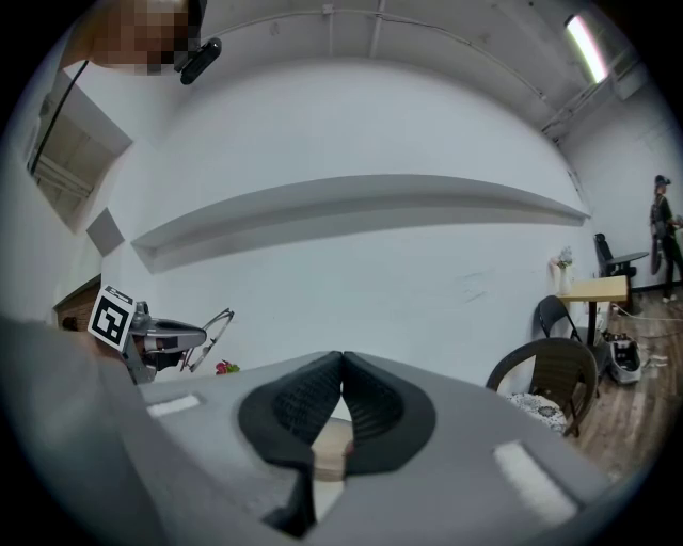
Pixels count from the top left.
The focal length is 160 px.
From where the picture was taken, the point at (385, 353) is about 59 centimeters away.
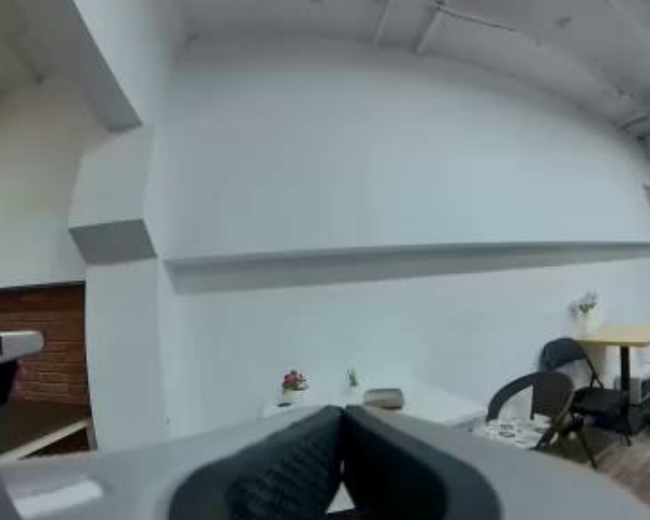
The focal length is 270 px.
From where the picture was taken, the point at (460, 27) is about 161 centimeters away.
